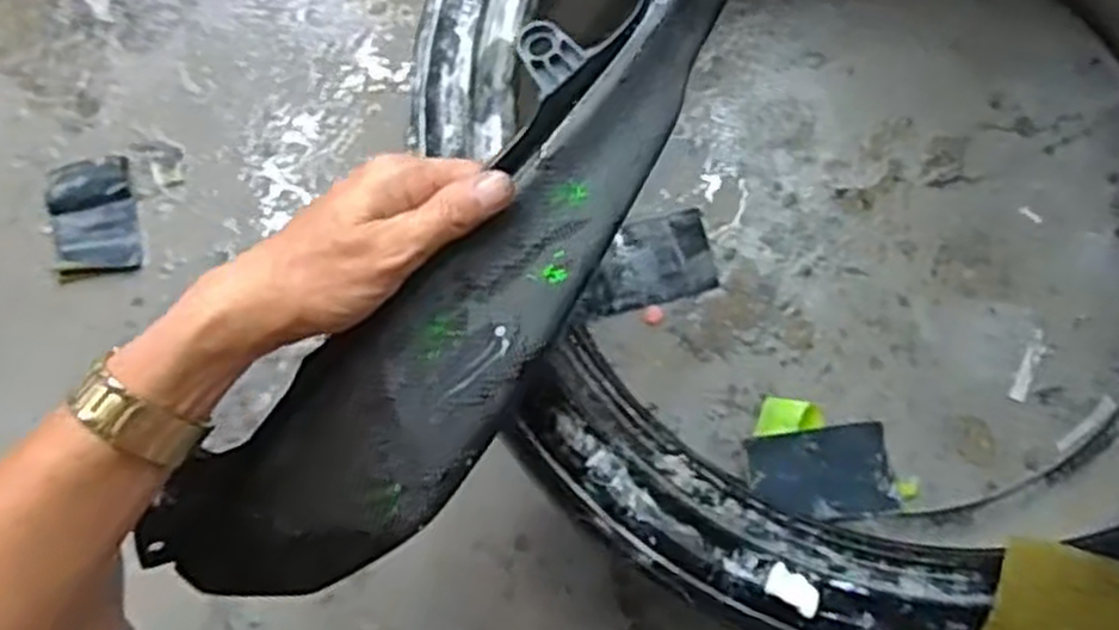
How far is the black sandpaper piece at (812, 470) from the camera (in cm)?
68.9
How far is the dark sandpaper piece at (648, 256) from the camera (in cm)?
74.9
